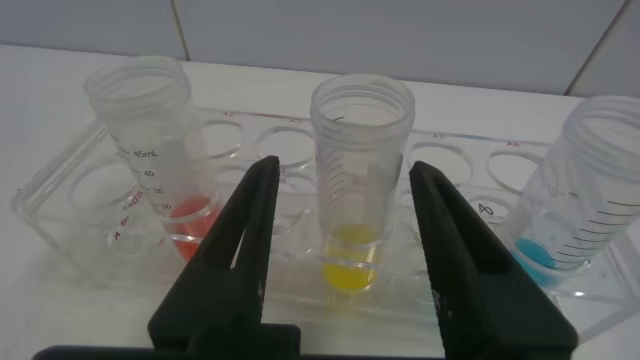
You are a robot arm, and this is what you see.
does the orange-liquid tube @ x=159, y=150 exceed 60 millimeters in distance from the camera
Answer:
yes
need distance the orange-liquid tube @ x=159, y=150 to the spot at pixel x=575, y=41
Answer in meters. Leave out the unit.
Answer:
0.354
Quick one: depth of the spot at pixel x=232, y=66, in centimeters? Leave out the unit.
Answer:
35.5
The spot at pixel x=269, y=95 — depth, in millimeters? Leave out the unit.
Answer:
319
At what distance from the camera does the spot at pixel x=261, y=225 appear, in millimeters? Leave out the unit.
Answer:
102
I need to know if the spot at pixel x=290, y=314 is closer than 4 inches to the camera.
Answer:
no
